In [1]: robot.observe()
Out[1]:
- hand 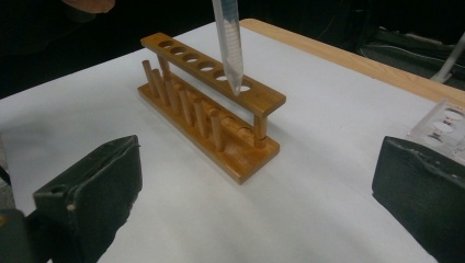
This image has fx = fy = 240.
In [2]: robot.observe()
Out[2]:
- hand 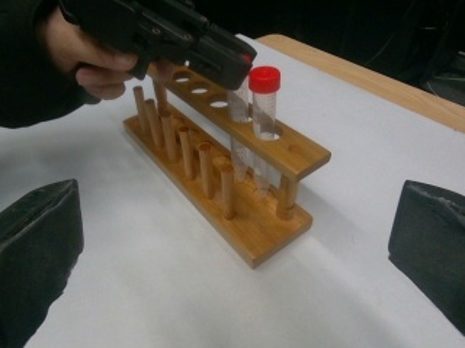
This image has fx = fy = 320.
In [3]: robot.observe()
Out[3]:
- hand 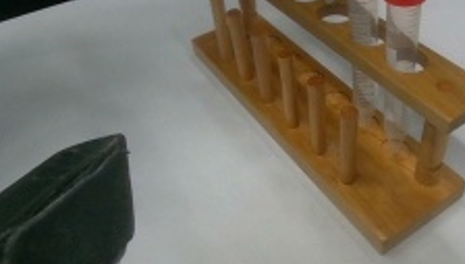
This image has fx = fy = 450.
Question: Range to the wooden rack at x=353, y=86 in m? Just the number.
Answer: 0.274

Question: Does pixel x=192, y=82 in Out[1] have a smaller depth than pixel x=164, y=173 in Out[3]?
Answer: nope

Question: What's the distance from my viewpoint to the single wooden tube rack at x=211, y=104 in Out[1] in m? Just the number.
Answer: 0.342

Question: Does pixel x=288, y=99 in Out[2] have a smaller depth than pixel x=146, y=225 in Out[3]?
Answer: nope

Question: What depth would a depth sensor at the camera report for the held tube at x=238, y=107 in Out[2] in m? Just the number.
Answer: 0.249

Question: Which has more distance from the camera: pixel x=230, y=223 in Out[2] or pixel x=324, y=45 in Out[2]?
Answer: pixel x=324, y=45 in Out[2]

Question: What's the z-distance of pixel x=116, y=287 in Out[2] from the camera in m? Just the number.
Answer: 0.238

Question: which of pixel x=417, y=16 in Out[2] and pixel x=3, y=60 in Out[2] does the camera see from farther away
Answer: pixel x=417, y=16 in Out[2]

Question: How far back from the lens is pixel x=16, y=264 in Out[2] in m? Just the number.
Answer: 0.057

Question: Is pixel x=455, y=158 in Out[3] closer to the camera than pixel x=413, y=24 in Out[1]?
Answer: yep

